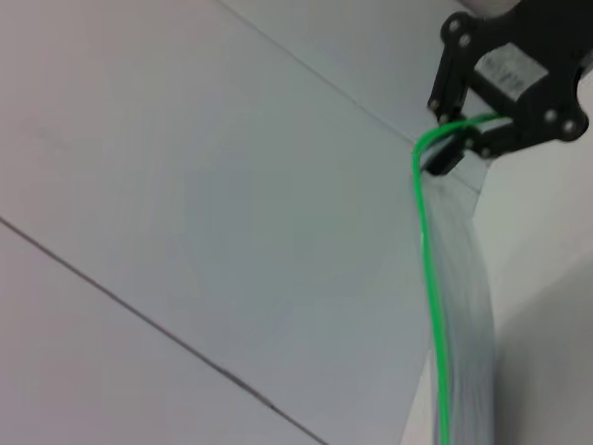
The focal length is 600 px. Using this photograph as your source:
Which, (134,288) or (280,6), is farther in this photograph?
(280,6)

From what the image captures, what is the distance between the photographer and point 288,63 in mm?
651

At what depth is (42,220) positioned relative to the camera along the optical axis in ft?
1.47

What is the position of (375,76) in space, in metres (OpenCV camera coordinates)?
(0.092, -0.169, 0.703)

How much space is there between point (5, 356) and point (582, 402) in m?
0.36

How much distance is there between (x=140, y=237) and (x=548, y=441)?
1.049ft

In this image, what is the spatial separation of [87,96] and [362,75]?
0.31 metres

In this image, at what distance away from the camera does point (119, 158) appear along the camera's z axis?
0.50m

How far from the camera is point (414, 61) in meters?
0.75

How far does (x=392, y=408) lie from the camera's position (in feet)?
1.63

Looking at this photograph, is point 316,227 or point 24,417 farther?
point 316,227

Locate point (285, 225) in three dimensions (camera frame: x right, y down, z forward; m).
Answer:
(-0.010, 0.003, 0.547)

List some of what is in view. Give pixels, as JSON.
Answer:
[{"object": "zipper", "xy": [433, 308]}]

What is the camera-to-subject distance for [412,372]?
52.5 centimetres

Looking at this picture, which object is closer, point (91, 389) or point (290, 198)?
point (91, 389)

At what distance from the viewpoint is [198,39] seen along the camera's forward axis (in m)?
0.61

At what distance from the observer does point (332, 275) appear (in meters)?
0.54

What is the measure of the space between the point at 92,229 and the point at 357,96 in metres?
0.34
